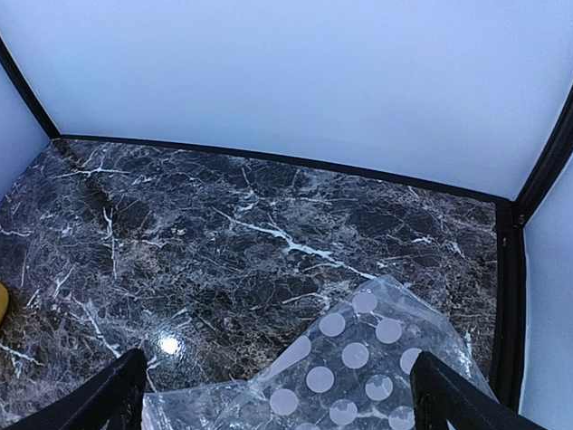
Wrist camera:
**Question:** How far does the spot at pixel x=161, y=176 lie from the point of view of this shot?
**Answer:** Approximately 53.2 cm.

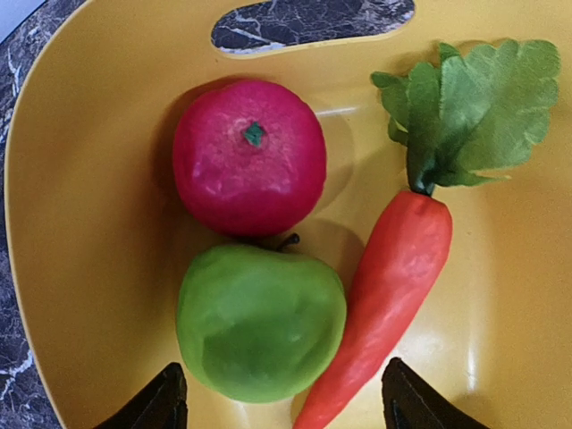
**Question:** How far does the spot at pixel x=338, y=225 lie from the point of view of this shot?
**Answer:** Approximately 17.2 cm.

